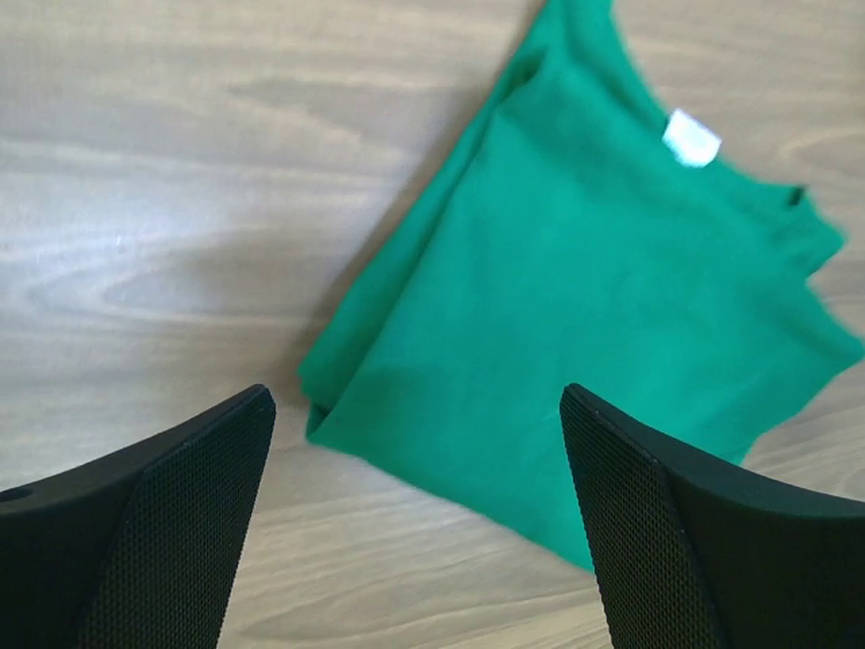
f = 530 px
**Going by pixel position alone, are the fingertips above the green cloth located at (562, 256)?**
no

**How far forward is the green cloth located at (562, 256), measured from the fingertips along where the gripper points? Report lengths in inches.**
4.0 inches

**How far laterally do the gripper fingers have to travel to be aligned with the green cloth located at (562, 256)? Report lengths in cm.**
right by 6.5 centimetres

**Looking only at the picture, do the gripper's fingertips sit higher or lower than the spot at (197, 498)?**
higher

